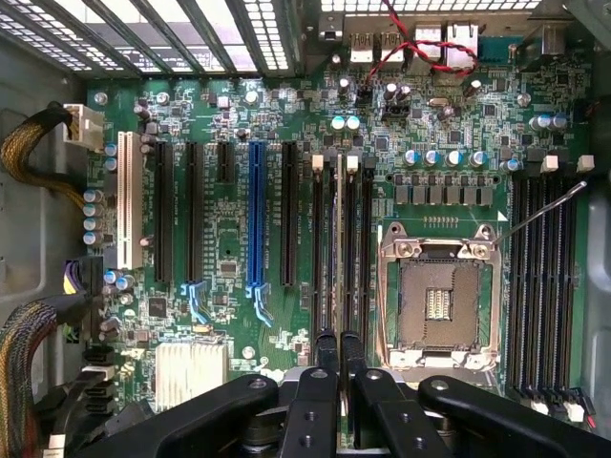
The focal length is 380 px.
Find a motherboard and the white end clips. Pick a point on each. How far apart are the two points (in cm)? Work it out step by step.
Motherboard: at (224, 248), depth ≈ 24.4 cm
White end clips: at (318, 163), depth ≈ 22.3 cm
Difference in the image plane ≈ 7.9 cm
Depth difference = 24.4 - 22.3 = 2.1 cm
Total distance = sqrt(difference in the image plane^2 + depth difference^2) = sqrt(7.9^2 + 2.1^2) = 8.2 cm
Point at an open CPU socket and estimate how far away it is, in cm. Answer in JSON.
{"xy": [439, 300], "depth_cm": 23.6}
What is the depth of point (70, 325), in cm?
20.5
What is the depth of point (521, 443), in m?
0.08
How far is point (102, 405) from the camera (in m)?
0.24
